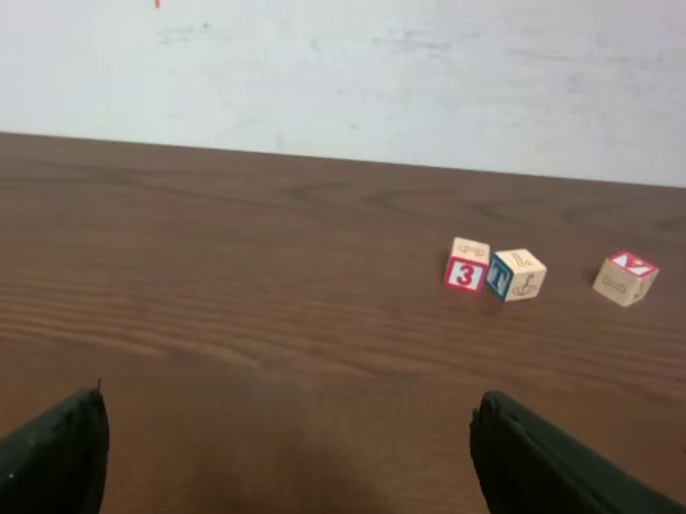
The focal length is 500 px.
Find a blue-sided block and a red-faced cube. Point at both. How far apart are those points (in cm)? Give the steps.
Blue-sided block: at (498, 273), depth ≈ 39.0 cm
Red-faced cube: at (468, 250), depth ≈ 39.4 cm
Gap across the image ≈ 2.9 cm
Depth gap = 39.4 − 39.0 = 0.4 cm
Total distance = √(gap across the image² + depth gap²) = √(2.9² + 0.4²) = 2.9 cm
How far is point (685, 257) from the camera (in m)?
0.460
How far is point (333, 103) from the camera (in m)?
0.565
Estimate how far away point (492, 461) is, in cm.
8.7
